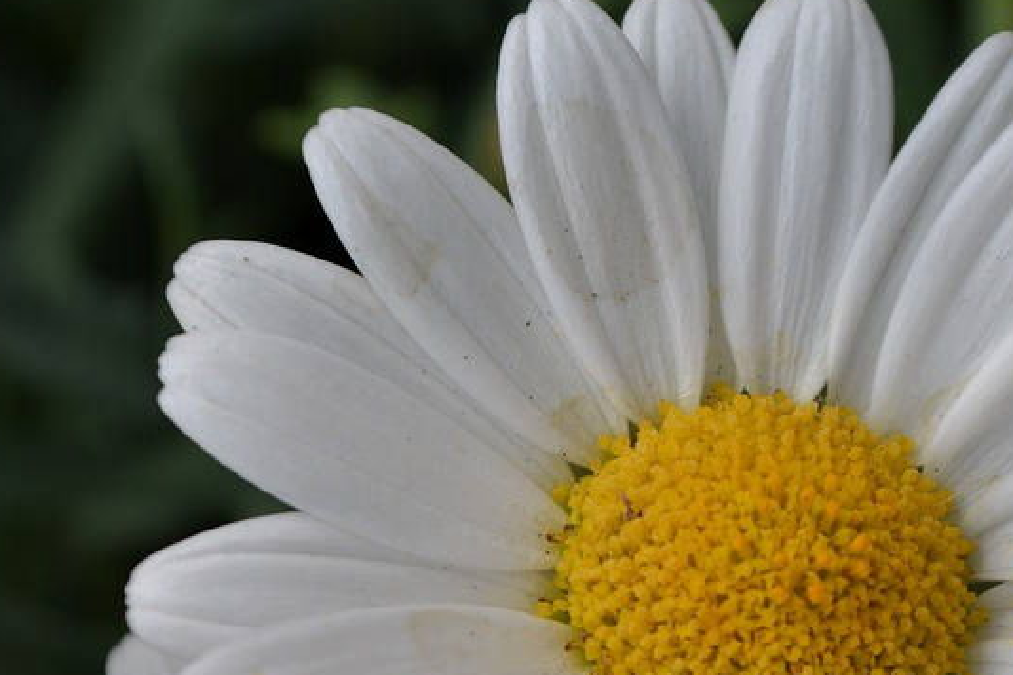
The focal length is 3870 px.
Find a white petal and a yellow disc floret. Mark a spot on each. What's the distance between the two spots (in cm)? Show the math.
White petal: at (605, 206), depth ≈ 12.2 cm
Yellow disc floret: at (764, 590), depth ≈ 12.3 cm
Gap across the image ≈ 1.3 cm
Depth gap = 12.3 - 12.2 = 0.1 cm
Distance = √(gap across the image² + depth gap²) = √(1.3² + 0.1²) = 1.3 cm
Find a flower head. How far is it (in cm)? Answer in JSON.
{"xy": [764, 575], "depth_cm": 12.3}
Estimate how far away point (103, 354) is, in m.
0.153
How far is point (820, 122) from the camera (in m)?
0.122
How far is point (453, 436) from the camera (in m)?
0.122
